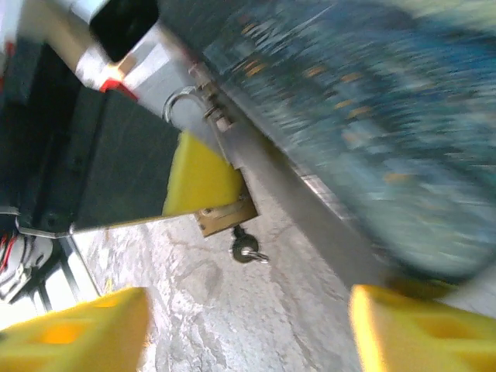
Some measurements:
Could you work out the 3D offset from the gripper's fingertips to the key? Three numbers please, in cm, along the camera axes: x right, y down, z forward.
[-0.3, -0.4, 5.8]

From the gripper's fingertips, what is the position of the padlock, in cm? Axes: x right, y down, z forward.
[-1.2, -2.0, 5.1]

